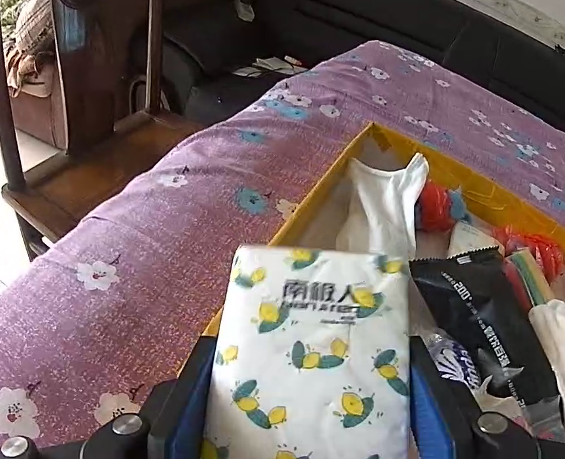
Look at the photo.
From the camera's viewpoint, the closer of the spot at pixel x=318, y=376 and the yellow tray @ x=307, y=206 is the spot at pixel x=318, y=376.
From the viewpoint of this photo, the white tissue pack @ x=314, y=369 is 10.0 cm away.
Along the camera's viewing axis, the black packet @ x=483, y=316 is 19.7 cm out.
